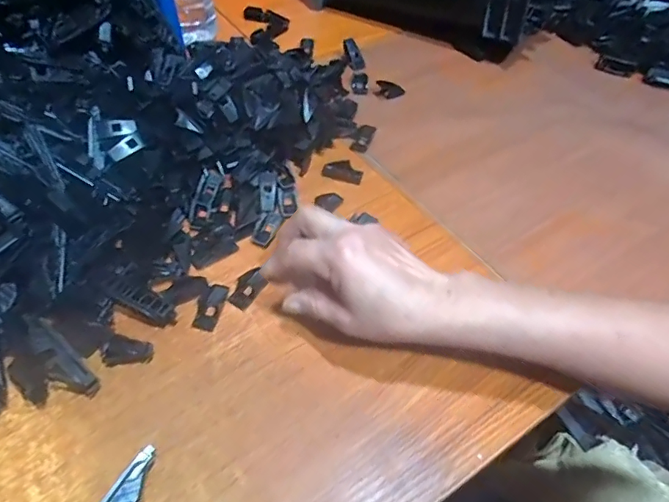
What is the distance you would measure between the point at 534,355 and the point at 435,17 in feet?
1.75

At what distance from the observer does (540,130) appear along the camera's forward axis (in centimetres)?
57.5

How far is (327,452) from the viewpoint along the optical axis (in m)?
0.33

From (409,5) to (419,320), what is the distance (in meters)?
0.54

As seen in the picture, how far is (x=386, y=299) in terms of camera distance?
12.26 inches

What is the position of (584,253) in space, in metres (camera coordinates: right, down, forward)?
(0.242, 0.002, 0.468)

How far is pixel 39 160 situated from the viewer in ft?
1.35

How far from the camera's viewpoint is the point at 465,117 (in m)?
0.59

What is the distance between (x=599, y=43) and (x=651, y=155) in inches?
8.61

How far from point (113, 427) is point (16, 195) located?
20.6 centimetres

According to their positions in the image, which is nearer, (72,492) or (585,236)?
(72,492)

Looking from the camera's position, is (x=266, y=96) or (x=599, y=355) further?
(x=266, y=96)

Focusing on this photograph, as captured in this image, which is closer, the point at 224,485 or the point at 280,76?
the point at 224,485

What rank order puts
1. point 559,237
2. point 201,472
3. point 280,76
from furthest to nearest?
point 280,76
point 559,237
point 201,472

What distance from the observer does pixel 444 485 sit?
1.055 ft

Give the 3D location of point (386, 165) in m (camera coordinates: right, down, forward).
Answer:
(0.056, -0.092, 0.519)

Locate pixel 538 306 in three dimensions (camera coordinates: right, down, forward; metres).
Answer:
(0.132, 0.036, 0.311)

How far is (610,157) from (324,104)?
1.085 feet

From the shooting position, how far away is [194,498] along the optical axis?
31.3 centimetres

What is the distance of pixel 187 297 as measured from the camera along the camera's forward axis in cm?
40.2

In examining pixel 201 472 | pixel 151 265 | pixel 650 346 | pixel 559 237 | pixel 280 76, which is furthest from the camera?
pixel 280 76

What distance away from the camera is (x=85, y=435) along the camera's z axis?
0.34 metres

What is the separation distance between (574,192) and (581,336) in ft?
0.86
